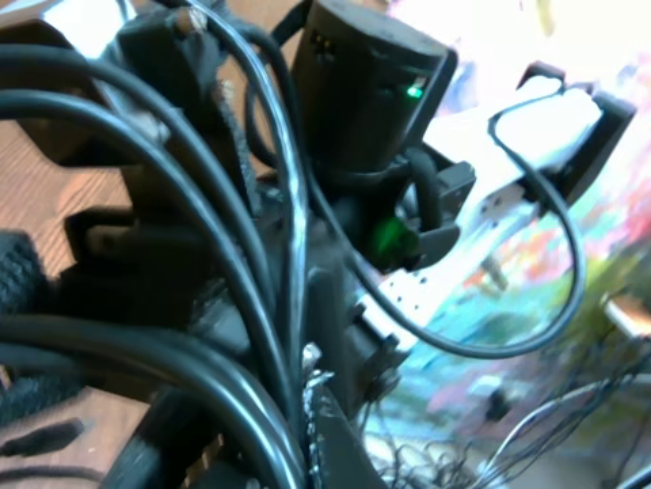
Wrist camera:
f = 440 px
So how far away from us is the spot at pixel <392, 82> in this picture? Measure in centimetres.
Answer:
The spot at pixel <392, 82> sits about 16.6 cm away.
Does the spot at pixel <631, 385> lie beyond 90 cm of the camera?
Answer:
Yes.
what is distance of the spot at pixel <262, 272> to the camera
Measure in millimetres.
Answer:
It's about 87 mm away.
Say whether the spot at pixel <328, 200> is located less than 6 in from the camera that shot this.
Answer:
No.
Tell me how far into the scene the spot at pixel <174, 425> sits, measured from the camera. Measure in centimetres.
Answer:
I'd say 7.2 cm.
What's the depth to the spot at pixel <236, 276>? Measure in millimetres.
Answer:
That's 81 mm.
